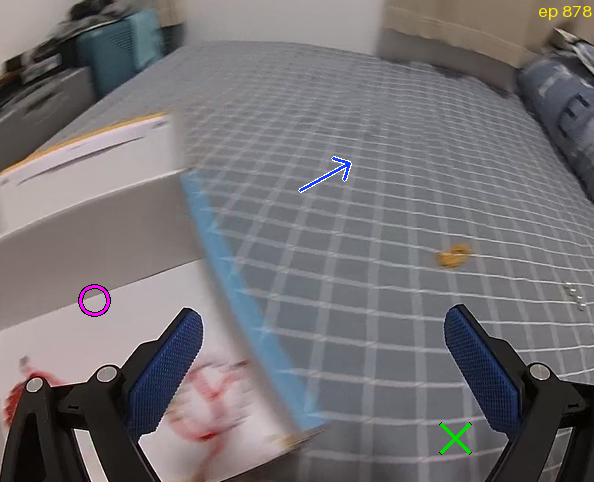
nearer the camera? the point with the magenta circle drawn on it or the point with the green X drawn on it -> The point with the green X drawn on it is in front.
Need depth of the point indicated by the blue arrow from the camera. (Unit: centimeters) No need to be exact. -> 52cm or so.
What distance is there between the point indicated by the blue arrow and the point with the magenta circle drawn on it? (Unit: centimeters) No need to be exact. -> It's about 45cm.
